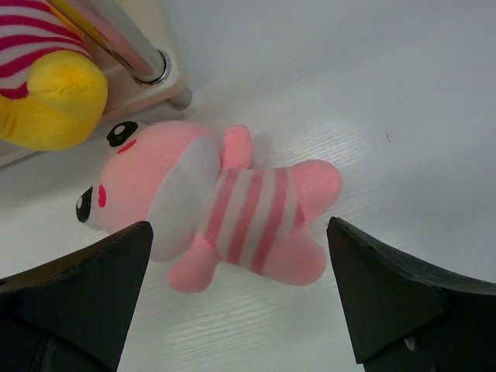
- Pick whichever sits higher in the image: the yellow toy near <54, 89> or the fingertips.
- the yellow toy near <54, 89>
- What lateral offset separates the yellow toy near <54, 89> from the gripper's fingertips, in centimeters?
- left: 9.4 centimeters
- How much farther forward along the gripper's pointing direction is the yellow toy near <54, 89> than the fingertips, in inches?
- approx. 2.2 inches
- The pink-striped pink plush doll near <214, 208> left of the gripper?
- yep
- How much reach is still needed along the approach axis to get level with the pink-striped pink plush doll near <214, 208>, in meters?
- approx. 0.045 meters
